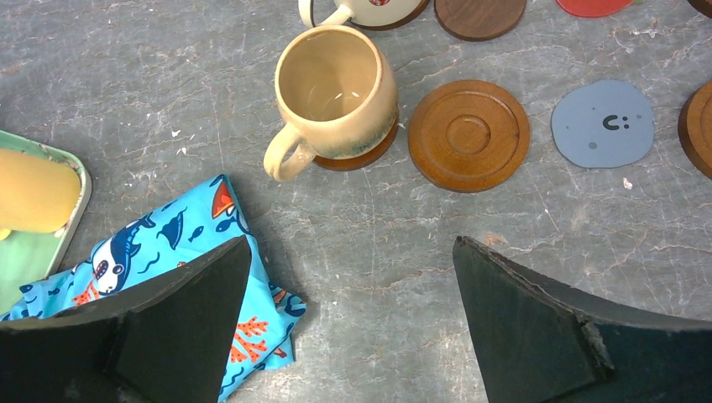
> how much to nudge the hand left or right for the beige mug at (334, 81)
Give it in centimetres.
left: 1.7 cm
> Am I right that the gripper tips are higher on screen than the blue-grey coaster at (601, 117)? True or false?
false
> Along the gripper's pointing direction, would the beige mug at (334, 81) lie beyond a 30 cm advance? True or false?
false
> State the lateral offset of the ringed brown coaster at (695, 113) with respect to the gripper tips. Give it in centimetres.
right: 28.9 cm
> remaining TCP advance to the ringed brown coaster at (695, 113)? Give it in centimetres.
16.9 cm
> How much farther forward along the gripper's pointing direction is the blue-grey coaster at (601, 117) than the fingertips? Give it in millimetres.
184 mm
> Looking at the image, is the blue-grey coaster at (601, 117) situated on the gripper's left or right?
right
